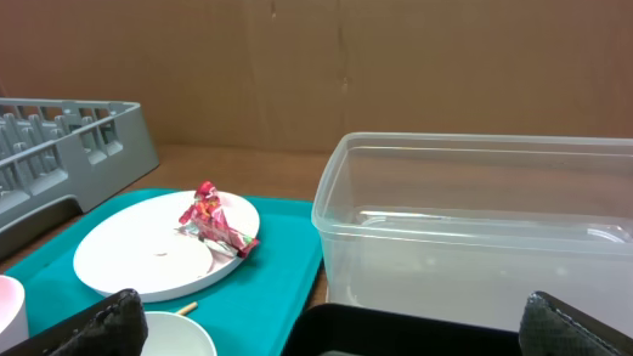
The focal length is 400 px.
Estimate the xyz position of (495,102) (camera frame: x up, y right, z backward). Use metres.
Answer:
(0.106, 0.252, -0.543)

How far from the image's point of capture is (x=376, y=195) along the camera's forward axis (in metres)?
0.456

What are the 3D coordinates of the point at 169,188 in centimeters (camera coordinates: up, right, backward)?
(-1.5, -21.2, -58.0)

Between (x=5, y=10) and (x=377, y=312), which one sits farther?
(x=5, y=10)

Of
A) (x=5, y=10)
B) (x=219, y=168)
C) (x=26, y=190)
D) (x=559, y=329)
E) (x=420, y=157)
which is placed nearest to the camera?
(x=559, y=329)

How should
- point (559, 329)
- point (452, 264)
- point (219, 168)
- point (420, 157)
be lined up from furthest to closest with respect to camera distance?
point (219, 168)
point (420, 157)
point (452, 264)
point (559, 329)

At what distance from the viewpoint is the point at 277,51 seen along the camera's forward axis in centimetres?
60.2

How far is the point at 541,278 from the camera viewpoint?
26.3cm

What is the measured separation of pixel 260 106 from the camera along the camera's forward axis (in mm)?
656

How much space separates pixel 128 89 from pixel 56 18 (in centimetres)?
16.9

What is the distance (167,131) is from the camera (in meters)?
0.743

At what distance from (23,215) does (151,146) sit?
0.218m

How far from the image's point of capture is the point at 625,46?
0.465 m

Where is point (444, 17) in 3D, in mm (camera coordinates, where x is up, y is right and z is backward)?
(213, 170, -510)

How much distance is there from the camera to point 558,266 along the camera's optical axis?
255 mm

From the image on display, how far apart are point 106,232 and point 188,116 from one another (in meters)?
0.315

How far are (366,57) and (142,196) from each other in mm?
365

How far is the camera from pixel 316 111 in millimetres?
630

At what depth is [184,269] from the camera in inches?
15.55

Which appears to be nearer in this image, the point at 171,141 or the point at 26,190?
the point at 26,190

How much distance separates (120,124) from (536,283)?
0.557 metres

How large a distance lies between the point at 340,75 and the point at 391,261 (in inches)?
14.78

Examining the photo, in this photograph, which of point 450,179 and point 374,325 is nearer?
point 374,325
